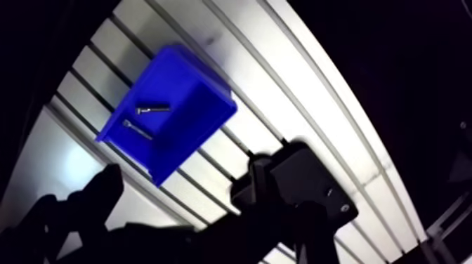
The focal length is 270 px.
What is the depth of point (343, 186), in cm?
42.9
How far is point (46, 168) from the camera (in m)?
0.40
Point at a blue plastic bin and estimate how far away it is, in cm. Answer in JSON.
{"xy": [178, 83], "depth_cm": 34.1}
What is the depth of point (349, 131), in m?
0.38
